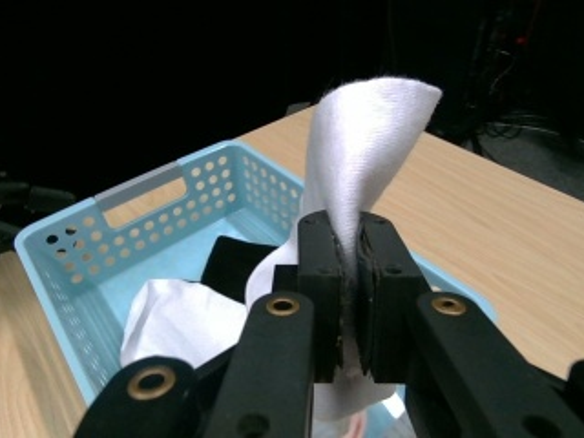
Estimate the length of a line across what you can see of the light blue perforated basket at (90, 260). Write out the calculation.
Physical size: about 21.9 cm
Edges: (50, 322), (254, 151)
Apparent size = sqrt((254 - 50)^2 + (322 - 151)^2) = 266 px
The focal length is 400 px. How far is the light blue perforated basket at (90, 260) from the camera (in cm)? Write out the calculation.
Distance = focal length * physical size / apparent size = 400 * 21.9 / 266 = 32.9 cm
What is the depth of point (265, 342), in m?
0.060
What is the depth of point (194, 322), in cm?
29.6
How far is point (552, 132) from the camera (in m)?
1.696
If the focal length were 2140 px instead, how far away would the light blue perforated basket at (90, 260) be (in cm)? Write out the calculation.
Distance = focal length * physical size / apparent size = 2140 * 21.9 / 266 = 176.2 cm
